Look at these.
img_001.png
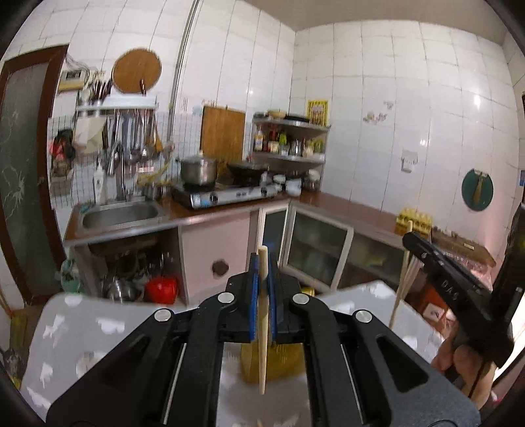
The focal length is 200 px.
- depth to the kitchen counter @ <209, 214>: 3.6 feet
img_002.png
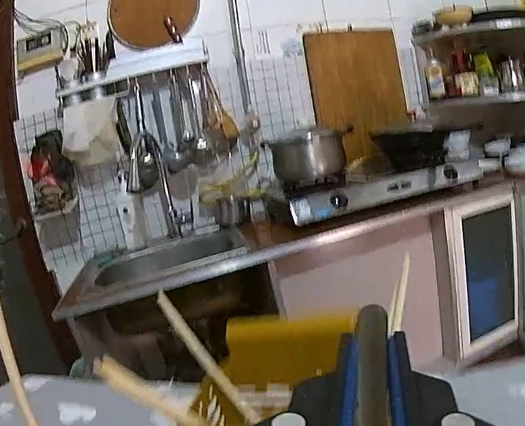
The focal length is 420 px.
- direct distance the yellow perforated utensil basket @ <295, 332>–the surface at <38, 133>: 5.0 feet
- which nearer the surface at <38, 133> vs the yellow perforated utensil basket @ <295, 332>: The yellow perforated utensil basket @ <295, 332>
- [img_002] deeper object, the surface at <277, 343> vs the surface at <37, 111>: The surface at <37, 111>
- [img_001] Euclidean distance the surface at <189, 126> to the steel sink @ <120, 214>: 2.8 feet
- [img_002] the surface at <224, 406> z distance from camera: 1.0 feet
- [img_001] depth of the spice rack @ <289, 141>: 6.3 feet
